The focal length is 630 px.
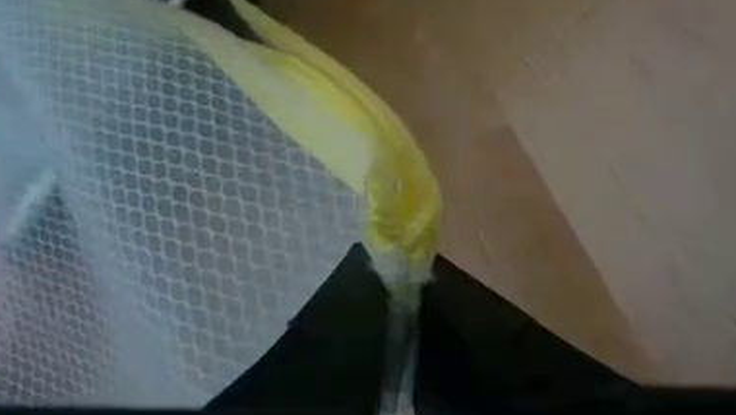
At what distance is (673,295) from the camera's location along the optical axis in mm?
144

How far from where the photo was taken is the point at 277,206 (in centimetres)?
14.1

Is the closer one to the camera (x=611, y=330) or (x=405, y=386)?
(x=405, y=386)

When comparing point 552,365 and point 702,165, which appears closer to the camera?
point 552,365

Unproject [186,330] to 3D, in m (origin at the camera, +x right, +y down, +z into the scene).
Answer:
(-0.043, 0.029, 0.147)

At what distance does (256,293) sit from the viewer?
14.2 cm

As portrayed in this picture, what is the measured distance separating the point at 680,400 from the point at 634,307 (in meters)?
0.118

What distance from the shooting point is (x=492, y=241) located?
16.8 centimetres

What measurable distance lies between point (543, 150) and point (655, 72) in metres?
0.033

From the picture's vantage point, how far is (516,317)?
3.02 inches

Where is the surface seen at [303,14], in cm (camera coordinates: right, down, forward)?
(-2.4, -7.1, 22.5)

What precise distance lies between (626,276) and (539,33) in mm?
70

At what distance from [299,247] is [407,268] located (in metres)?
0.051

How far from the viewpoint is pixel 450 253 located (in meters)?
0.173

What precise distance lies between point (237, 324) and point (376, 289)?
6.8cm

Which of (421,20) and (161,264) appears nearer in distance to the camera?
(161,264)

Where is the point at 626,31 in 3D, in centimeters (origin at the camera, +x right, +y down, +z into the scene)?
(6.7, -4.5, 16.4)

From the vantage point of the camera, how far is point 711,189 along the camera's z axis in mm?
145

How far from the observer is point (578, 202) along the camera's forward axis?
0.159m

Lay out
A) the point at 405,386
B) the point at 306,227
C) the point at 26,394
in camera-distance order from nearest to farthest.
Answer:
1. the point at 405,386
2. the point at 306,227
3. the point at 26,394

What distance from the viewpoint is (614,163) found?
157 millimetres

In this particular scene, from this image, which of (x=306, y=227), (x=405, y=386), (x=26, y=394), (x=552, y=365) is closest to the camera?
(x=552, y=365)
